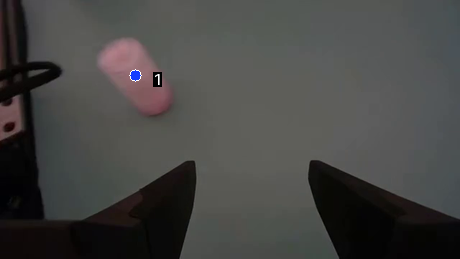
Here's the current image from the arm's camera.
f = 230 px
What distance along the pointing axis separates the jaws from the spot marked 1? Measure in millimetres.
71mm from the fingertips.
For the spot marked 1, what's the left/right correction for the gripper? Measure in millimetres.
Best guess: 79mm to the left.
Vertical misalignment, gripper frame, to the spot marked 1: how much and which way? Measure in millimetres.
Approximately 37mm up.
